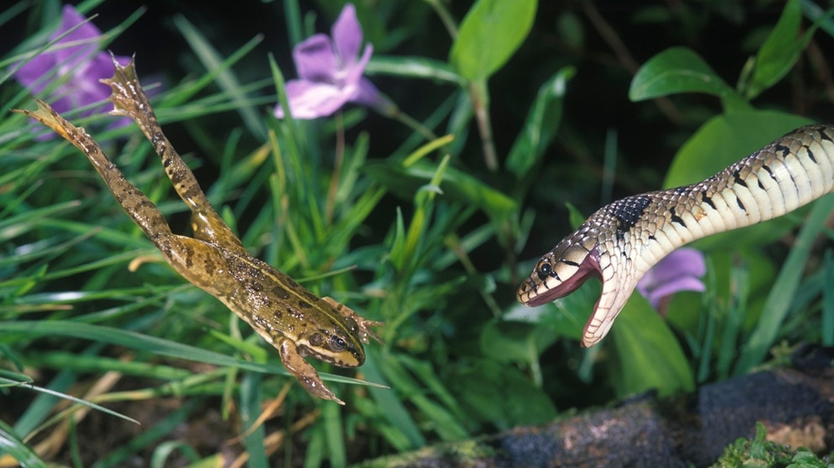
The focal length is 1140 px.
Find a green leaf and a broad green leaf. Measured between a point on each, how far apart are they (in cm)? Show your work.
Green leaf: at (449, 186), depth ≈ 37.9 cm
Broad green leaf: at (728, 151), depth ≈ 38.1 cm
Difference in the image plane ≈ 9.4 cm
Depth difference = 38.1 − 37.9 = 0.2 cm
Straight-line distance = √(difference in the image plane² + depth difference²) = √(9.4² + 0.2²) = 9.4 cm
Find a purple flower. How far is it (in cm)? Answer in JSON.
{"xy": [72, 66], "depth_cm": 45.0}
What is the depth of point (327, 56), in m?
0.398
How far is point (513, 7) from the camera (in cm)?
36.9
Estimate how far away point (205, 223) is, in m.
0.271
